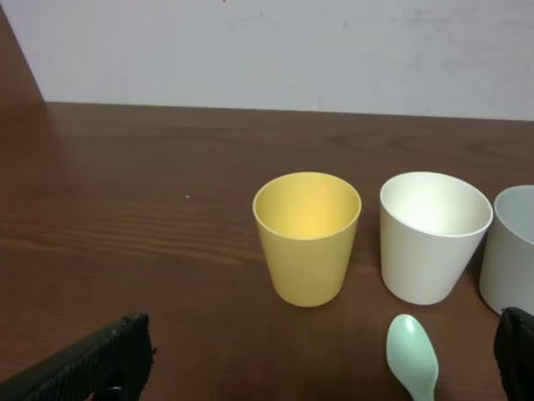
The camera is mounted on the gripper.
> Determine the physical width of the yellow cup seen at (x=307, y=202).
6.6 cm
